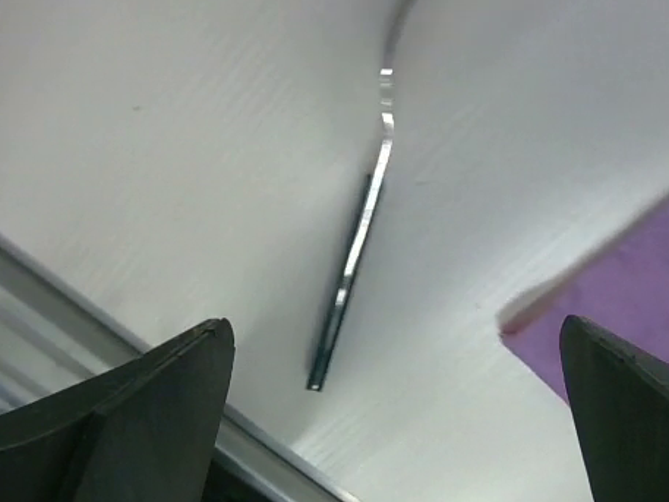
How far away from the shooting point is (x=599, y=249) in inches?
9.25

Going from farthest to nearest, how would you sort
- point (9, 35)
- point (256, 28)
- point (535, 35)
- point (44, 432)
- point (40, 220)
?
point (40, 220) → point (9, 35) → point (256, 28) → point (535, 35) → point (44, 432)

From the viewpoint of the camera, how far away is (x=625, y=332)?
0.25m

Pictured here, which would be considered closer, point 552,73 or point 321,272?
point 552,73

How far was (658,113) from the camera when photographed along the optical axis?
20.8cm

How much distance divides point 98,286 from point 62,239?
28 mm

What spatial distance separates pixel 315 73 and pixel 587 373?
15.9 centimetres

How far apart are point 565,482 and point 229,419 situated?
0.18 m

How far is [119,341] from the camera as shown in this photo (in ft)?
1.01

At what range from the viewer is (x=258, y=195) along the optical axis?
0.26m

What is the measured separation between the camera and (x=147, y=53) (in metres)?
0.24

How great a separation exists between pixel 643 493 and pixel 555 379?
0.596ft

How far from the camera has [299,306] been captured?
27.7cm

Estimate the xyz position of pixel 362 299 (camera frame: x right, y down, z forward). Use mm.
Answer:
(13, 23, 269)

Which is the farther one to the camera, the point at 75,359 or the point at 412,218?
the point at 75,359

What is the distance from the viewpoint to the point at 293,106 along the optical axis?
0.778ft

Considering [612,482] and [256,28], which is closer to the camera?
[612,482]

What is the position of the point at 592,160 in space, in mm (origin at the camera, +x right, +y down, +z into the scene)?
(104, -37, 221)

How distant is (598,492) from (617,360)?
0.03 meters

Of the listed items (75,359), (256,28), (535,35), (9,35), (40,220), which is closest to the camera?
(535,35)

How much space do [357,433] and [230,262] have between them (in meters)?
0.12

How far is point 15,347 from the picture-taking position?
12.62 inches

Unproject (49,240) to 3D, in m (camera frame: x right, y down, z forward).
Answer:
(-0.137, -0.005, 0.289)
